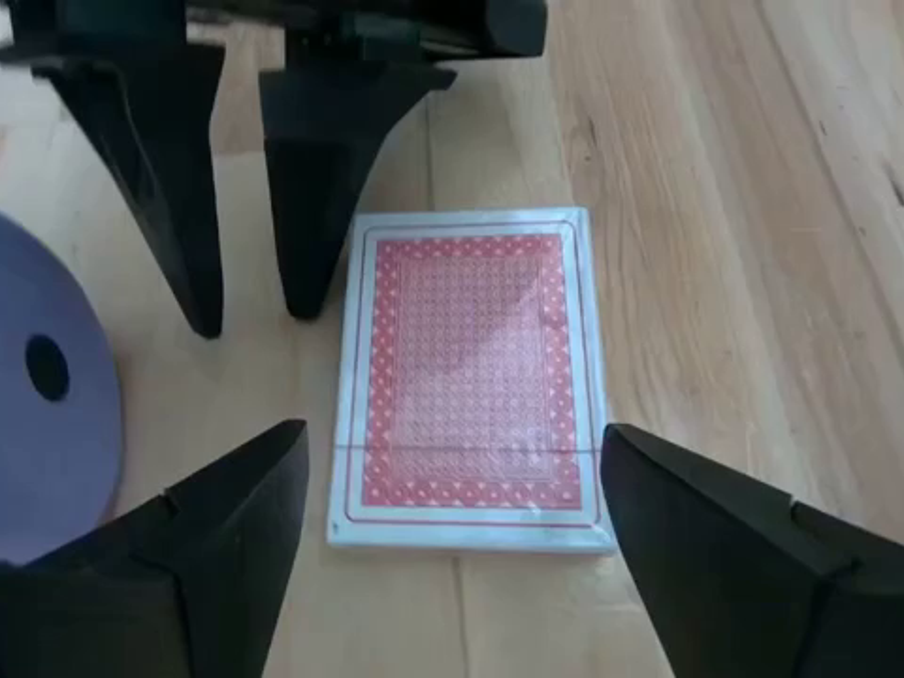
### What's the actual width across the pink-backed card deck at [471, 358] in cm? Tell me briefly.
About 7.0 cm across.

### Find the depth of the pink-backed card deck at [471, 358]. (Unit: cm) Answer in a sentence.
It's roughly 16.8 cm from the lens.

